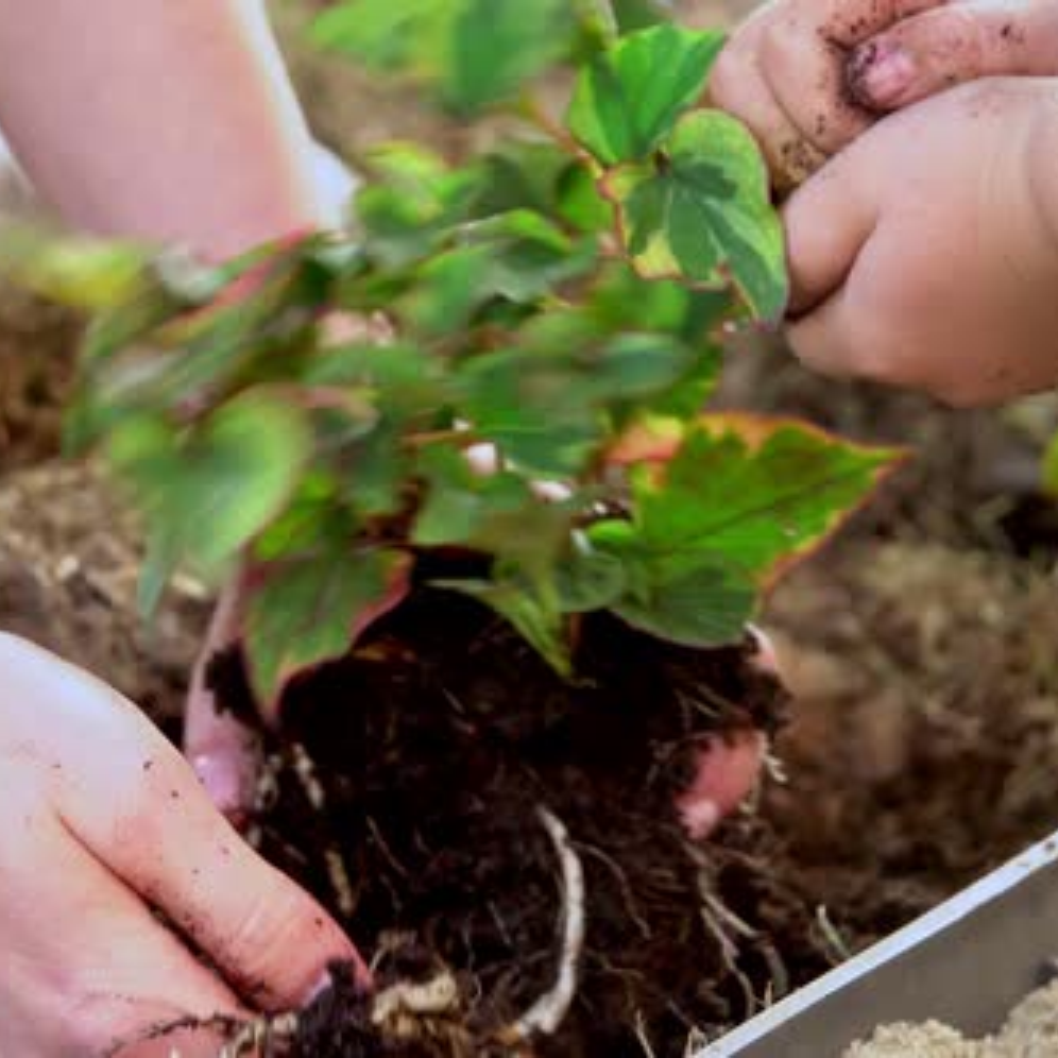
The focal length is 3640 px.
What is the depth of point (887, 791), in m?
0.903
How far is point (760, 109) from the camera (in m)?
0.709
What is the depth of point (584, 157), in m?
0.710
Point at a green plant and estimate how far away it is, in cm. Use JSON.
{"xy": [476, 364], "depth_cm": 66.5}
